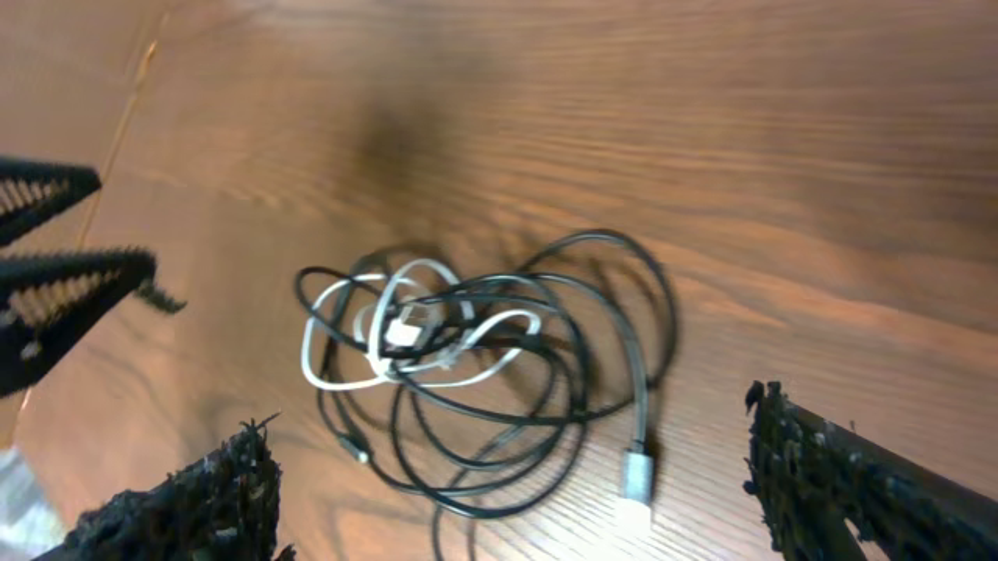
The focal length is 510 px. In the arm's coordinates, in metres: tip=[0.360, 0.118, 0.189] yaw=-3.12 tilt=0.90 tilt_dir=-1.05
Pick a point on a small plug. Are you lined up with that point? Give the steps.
Small plug: at (640, 462)
Spot straight below the gripper: (700, 458)
Gap right in the picture ≈ -0.028 m
Gap up in the picture ≈ -0.002 m
Picture right, in the arm's axes = (cos(yaw), sin(yaw)) = (cos(-3.12), sin(-3.12)) = (-1.000, -0.022)
Picture up, in the arm's axes = (-sin(yaw), cos(yaw)) = (0.022, -1.000)
Move = gap right × picture right + gap up × picture up = -0.028 × (-1.000, -0.022) + (-0.002) × (0.022, -1.000) = (0.028, 0.003) m
Target = tip + move = (0.360, 0.118) + (0.028, 0.003) = (0.388, 0.121) m
Distance to move = √(0.028² + 0.003²) = 0.028 m
Lined up (within 0.02 m)? 0.028 ≥ 0.02, so no
